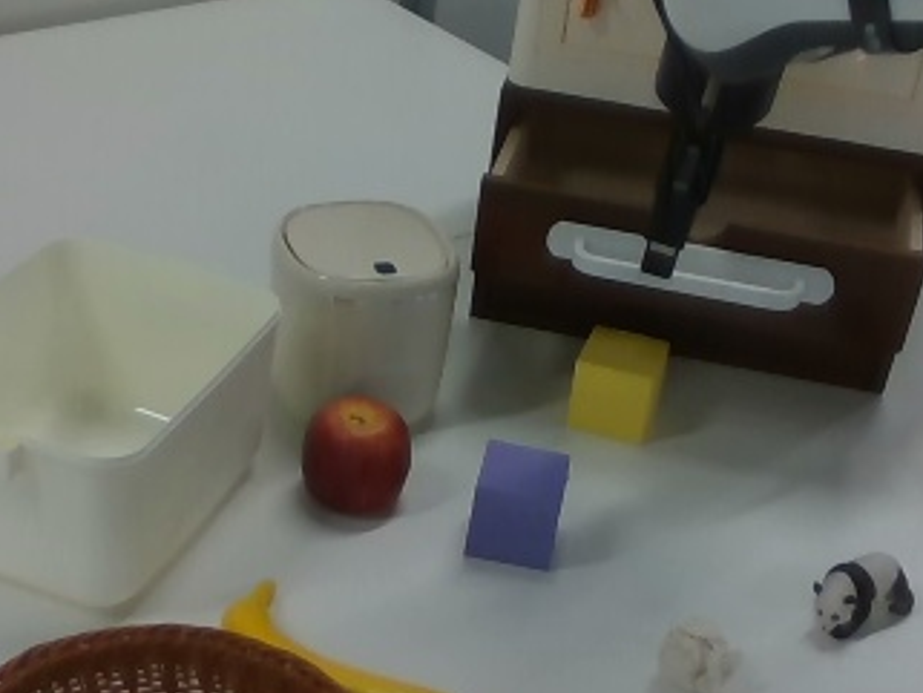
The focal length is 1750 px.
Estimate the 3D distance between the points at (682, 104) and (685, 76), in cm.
2.0
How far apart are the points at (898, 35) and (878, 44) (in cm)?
1.3
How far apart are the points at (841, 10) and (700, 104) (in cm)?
24.0
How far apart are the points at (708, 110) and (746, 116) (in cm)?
2.4
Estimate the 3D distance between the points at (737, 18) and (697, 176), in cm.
23.6
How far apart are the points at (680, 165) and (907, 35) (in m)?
0.294
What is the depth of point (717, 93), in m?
1.048
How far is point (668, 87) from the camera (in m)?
1.069
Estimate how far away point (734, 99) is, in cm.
104.9
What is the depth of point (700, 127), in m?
1.066
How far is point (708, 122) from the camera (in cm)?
106.2
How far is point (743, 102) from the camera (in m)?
1.051
